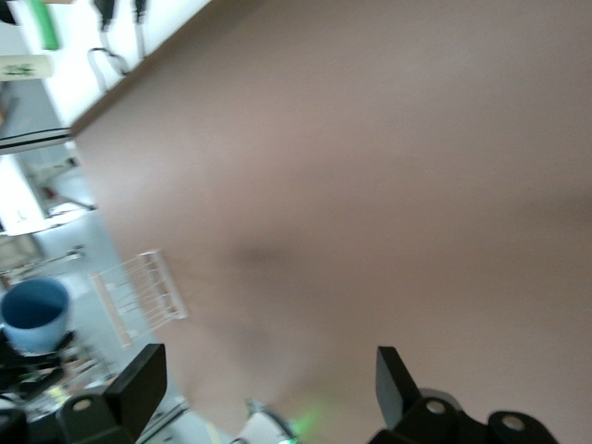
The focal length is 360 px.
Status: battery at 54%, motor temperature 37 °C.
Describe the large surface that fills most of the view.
It is a smooth, plain, brownish-pink surface with a few faint darker smudges.
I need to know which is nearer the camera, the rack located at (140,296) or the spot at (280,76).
spot at (280,76)
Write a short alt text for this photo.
A tilted, blurry view of a plain brownish surface with a blue container, a white rack and other clutter along the left side, and black gripper parts at the bottom.
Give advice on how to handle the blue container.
Grip it gently by the rim or sides and keep it upright in case there is something inside.
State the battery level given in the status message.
54%
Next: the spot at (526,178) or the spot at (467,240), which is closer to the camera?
spot at (526,178)
